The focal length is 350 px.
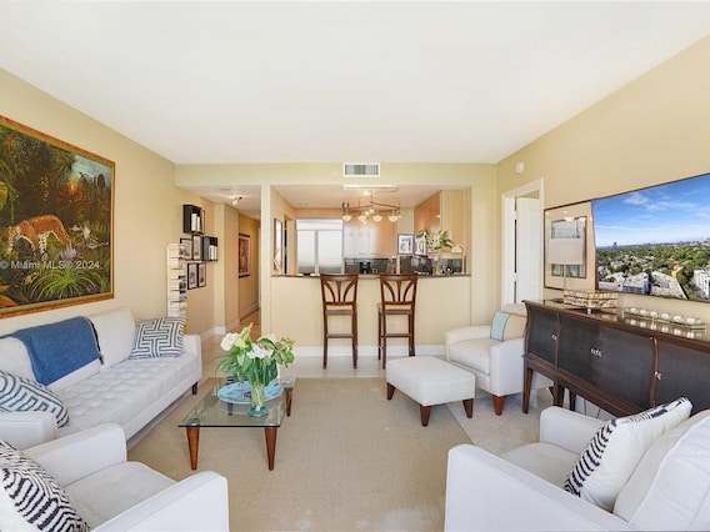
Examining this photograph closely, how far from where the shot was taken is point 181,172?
14.8 feet

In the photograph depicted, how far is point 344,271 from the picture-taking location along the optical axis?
706 cm

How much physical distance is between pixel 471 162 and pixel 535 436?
3275 millimetres

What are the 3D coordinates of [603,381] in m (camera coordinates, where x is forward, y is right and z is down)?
(2.15, 1.46, 0.68)

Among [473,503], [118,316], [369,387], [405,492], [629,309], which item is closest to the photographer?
[473,503]

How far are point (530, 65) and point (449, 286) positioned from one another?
9.82 feet

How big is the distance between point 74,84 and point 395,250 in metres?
6.08

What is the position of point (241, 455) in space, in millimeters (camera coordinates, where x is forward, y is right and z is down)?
(2312, -759, 1262)

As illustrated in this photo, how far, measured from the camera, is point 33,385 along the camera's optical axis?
5.96 ft

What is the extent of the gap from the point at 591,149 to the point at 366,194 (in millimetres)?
3324

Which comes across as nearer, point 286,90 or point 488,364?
point 286,90

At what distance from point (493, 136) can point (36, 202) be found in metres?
3.95

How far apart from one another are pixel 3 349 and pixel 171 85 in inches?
77.8

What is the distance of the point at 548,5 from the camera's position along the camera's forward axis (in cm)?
175

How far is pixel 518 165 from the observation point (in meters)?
4.03

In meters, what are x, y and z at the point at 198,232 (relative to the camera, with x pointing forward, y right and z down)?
(5.07, -2.31, -0.49)

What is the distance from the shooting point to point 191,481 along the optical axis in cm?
116

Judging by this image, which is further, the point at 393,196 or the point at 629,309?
the point at 393,196

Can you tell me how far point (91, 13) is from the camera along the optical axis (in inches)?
67.1

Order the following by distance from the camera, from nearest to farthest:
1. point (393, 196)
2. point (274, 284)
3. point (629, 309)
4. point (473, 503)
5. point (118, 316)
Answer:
point (473, 503)
point (629, 309)
point (118, 316)
point (274, 284)
point (393, 196)

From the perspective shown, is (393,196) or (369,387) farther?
(393,196)

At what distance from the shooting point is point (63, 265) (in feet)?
8.74

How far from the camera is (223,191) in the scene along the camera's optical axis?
5012mm
